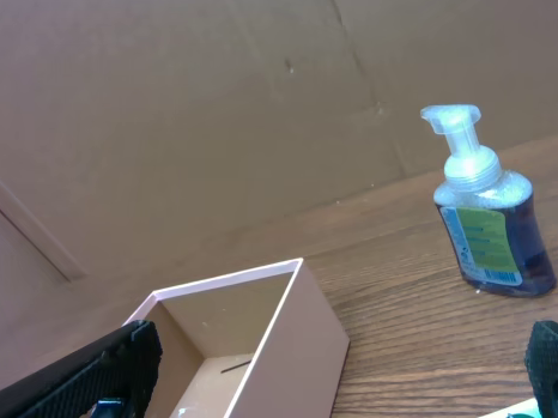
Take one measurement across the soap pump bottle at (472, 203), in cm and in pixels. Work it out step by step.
True size ≈ 7.3 cm
Endpoints: (440, 212), (531, 188)
Size in the image = √((531 − 440)² + (212 − 188)²) = 94 px
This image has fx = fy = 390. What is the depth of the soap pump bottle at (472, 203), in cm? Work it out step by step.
Depth = focal length × true size / size in the image = 390 × 7.3 / 94 = 30.3 cm
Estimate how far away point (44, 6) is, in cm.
61.5
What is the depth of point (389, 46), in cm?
54.4
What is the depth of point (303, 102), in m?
0.610
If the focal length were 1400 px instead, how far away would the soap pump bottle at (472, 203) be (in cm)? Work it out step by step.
Depth = focal length × true size / size in the image = 1400 × 7.3 / 94 = 108.7 cm
